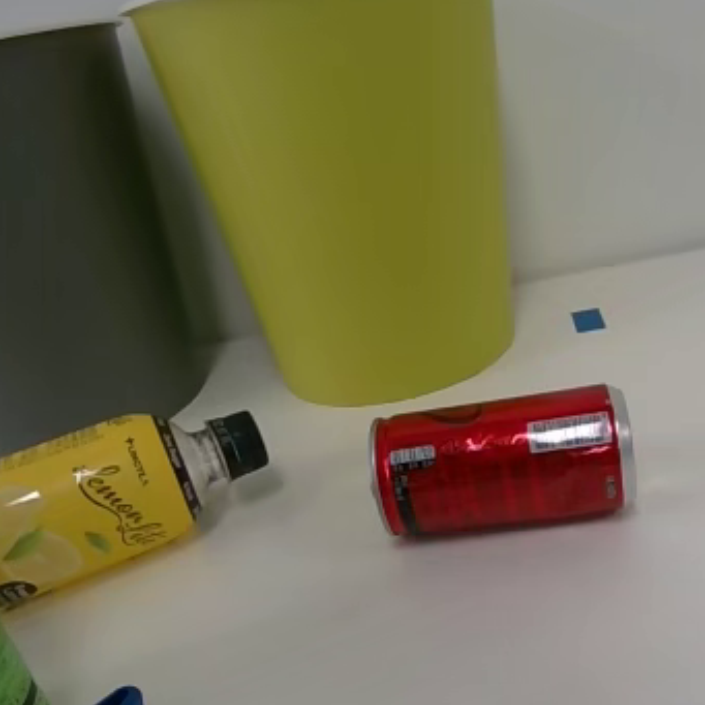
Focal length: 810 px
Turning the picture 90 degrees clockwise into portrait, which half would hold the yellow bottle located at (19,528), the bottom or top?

top

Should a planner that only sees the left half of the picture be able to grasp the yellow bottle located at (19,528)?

yes

